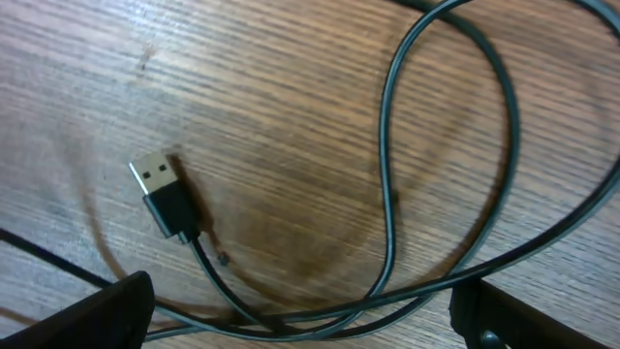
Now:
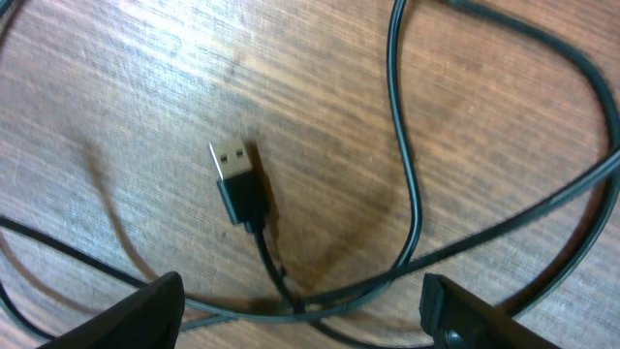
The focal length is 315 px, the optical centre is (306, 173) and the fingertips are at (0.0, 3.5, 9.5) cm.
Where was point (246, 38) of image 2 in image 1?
[151, 31]
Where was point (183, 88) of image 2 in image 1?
[97, 89]
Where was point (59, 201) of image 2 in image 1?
out of view
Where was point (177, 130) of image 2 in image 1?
[99, 132]
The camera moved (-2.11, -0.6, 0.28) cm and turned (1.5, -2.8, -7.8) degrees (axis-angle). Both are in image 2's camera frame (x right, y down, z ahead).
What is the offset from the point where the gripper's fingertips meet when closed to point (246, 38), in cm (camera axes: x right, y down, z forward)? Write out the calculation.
In image 1: (151, 31)
Lens distortion: small
With the camera's turn undone = (151, 31) rotated by (-1.5, 2.8, 7.8) degrees = (191, 26)
Disparity in x = 191 − 246 = -55 px
Pixels from centre = 191 − 306 = -115 px
Depth = (focal length × move right − pixels from centre × move ahead) / disparity = (315 × (-2.11) − (-115) × 0.28) / (-55) = (-664.65 − (-32.2)) / (-55) = -632.45 / (-55) = 11.5 cm
Right of the camera = (x − centre x) × depth / focal length = (246 − 306) × 11.5 / 315 = -2.2 cm
Down from the camera = (y − centre y) × depth / focal length = (38 − 173) × 11.5 / 315 = -4.9 cm
Offset = (right, down, depth) − fingertips = (-2.2, -4.9, 11.5) − (0.0, 3.5, 9.5) = (-2.2, -8.4, 2.0) cm
Between the fingers? no
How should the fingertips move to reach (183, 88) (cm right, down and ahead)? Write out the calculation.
In image 1: (97, 89)
Lens distortion: small
With the camera's turn undone = (97, 89) rotated by (-1.5, 2.8, 7.8) degrees = (132, 75)
Disparity in x = 132 − 183 = -51 px
Pixels from centre = 132 − 306 = -174 px
Depth = (focal length × move right − pixels from centre × move ahead) / disparity = (315 × (-2.11) − (-174) × 0.28) / (-51) = (-664.65 − (-48.72)) / (-51) = -615.93 / (-51) = 12.1 cm
Right of the camera = (x − centre x) × depth / focal length = (183 − 306) × 12.1 / 315 = -4.7 cm
Down from the camera = (y − centre y) × depth / focal length = (88 − 173) × 12.1 / 315 = -3.3 cm
Offset = (right, down, depth) − fingertips = (-4.7, -3.3, 12.1) − (0.0, 3.5, 9.5) = (-4.7, -6.8, 2.6) cm
Between the fingers? no
